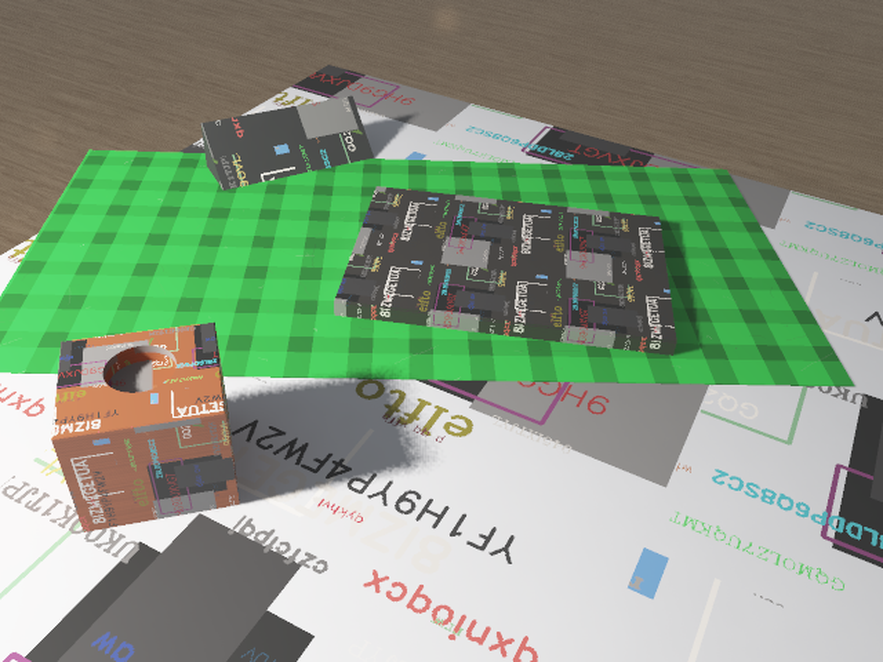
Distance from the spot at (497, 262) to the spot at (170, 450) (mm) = 267 mm
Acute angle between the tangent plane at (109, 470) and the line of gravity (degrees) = 0°
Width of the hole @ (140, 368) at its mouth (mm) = 33 mm
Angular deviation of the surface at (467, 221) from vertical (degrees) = 90°
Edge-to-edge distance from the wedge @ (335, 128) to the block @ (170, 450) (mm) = 240 mm
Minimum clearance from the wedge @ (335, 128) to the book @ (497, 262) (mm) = 59 mm
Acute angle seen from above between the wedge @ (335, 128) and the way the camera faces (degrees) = 58°
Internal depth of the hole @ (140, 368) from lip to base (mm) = 10 mm
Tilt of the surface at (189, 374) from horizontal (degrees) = 0°
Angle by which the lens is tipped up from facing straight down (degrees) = 50°
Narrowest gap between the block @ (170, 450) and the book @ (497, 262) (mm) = 101 mm
